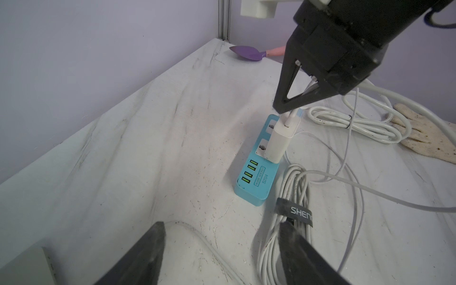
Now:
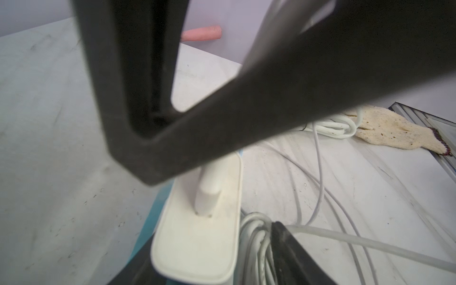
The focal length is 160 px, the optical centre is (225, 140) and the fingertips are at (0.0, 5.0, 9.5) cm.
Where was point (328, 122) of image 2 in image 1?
[372, 127]
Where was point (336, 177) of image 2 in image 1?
[366, 167]
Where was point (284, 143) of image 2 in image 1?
[330, 137]
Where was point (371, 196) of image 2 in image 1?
[391, 186]
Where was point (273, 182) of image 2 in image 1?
[314, 157]
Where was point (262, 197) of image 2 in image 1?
[304, 162]
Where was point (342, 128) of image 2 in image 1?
[386, 134]
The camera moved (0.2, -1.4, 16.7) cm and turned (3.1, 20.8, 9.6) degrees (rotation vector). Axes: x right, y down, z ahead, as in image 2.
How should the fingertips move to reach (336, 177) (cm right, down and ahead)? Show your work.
Match in image 1: (366, 167)
Lens distortion: small
Without the rotation = (366, 167) rotated by (-3.1, -20.8, -9.6) degrees = (288, 155)
Parallax in x = 288 - 336 = -48 px
Pixels from centre = 288 - 225 = 63 px
Depth = (focal length * move right - pixels from centre * move ahead) / parallax = (160 * 0.2 - 63 * 16.7) / (-48) = (32 - 1052.1) / (-48) = -1020.1 / (-48) = 21.3 cm
Right of the camera ≈ 14.9 cm
Down from the camera ≈ 4.6 cm
From the fingertips = (right, down, depth) - fingertips = (14.9, 4.6, 21.3) - (0.0, 5.0, 9.5) = (14.9, -0.4, 11.8) cm
Between the fingers? no
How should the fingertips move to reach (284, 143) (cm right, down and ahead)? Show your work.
Match in image 1: (330, 137)
Lens distortion: small
Without the rotation = (330, 137) rotated by (-3.1, -20.8, -9.6) degrees = (260, 135)
Parallax in x = 260 - 284 = -24 px
Pixels from centre = 260 - 225 = 35 px
Depth = (focal length * move right - pixels from centre * move ahead) / parallax = (160 * 0.2 - 35 * 16.7) / (-24) = (32 - 584.5) / (-24) = -552.5 / (-24) = 23.0 cm
Right of the camera = (x - centre x) * depth / focal length = (284 - 225) * 23.0 / 160 = 8.5 cm
Down from the camera = (y - centre y) * depth / focal length = (143 - 140) * 23.0 / 160 = 0.4 cm
From the fingertips = (right, down, depth) - fingertips = (8.5, 0.4, 23.0) - (0.0, 5.0, 9.5) = (8.5, -4.6, 13.5) cm
Between the fingers? no
